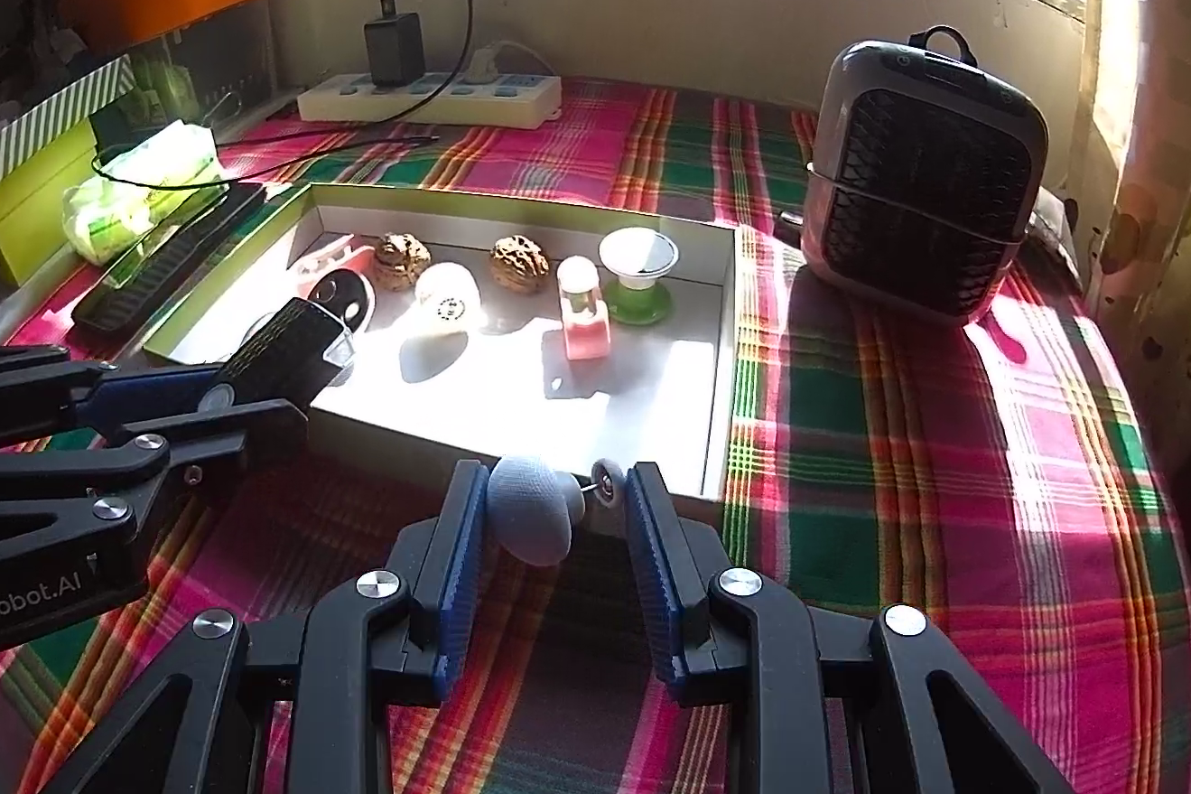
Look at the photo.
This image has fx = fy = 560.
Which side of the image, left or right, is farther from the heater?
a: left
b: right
a
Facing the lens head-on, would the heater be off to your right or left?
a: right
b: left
b
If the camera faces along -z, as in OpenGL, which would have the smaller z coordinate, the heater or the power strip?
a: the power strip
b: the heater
a
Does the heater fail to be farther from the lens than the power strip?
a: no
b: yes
b
